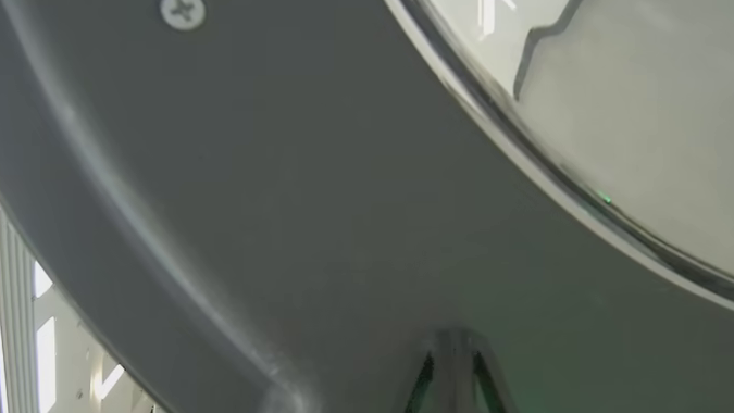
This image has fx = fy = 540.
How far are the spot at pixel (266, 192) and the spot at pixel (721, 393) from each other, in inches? 4.4
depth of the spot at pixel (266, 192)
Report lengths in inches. 4.5
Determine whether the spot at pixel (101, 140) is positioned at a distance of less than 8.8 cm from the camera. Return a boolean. False
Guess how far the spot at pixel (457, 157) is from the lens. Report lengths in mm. 120
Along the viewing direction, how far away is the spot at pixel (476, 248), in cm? 11.7
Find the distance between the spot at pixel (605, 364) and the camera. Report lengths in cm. 11.2
